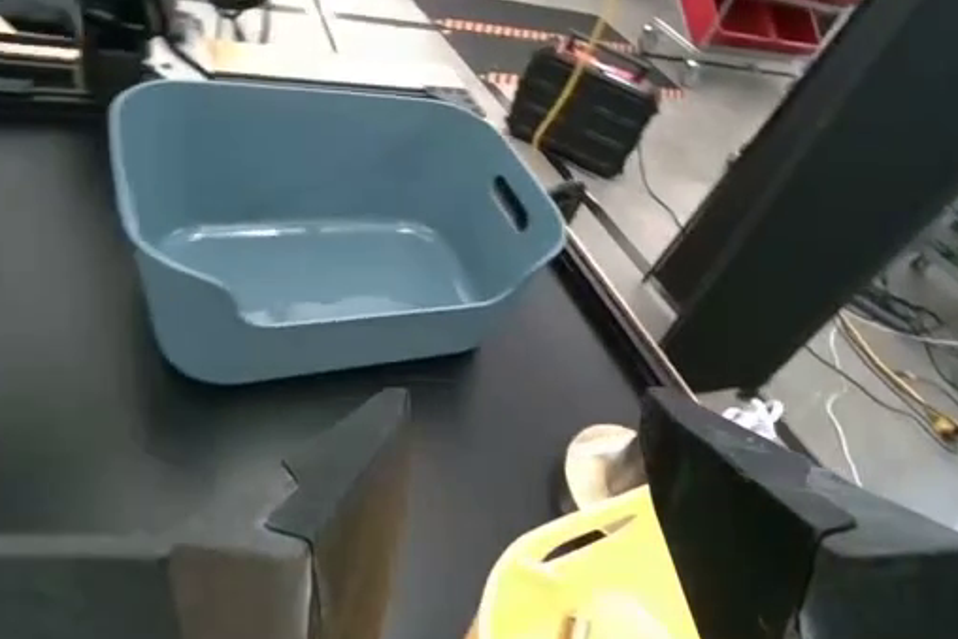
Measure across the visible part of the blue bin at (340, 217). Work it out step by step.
Actual size ≈ 20.5 cm
Opposite edges: (322, 89), (361, 365)
Size in pixels = √((361 − 322)² + (365 − 89)²) = 279 px
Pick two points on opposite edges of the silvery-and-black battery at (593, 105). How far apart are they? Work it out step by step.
Actual size ≈ 51.7 cm
Opposite edges: (525, 73), (643, 128)
Size in pixels = √((643 − 525)² + (128 − 73)²) = 130 px
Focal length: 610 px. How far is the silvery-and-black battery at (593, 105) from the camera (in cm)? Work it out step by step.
Distance = focal length × actual size ÷ size in pixels = 610 × 51.7 ÷ 130 = 242.6 cm
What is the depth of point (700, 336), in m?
1.505
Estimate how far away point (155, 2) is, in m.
0.479
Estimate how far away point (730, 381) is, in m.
1.594
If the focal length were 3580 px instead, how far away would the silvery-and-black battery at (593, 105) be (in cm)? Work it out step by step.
Distance = focal length × actual size ÷ size in pixels = 3580 × 51.7 ÷ 130 = 1423.7 cm
